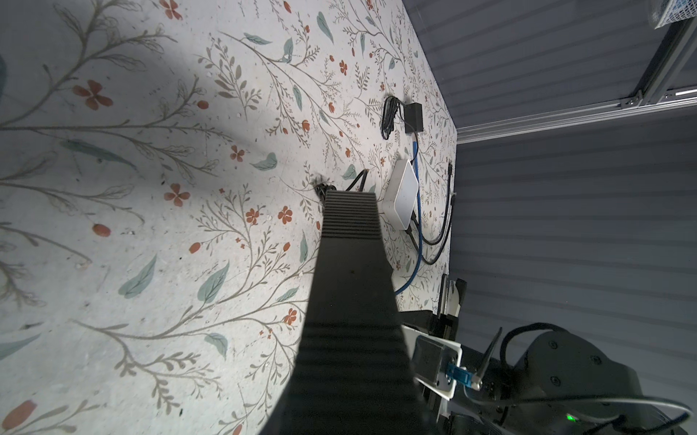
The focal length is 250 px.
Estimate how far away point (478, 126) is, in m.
0.853
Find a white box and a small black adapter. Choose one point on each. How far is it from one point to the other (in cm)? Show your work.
White box: pixel (403, 187), depth ~ 41.9 cm
Small black adapter: pixel (412, 109), depth ~ 45.9 cm
Gap across the image ~ 14.5 cm
Depth gap = 45.9 - 41.9 = 4.0 cm
Distance = sqrt(gap across the image**2 + depth gap**2) = sqrt(14.5**2 + 4.0**2) = 15.0 cm
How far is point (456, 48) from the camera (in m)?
0.588
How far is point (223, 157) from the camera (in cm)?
19.1
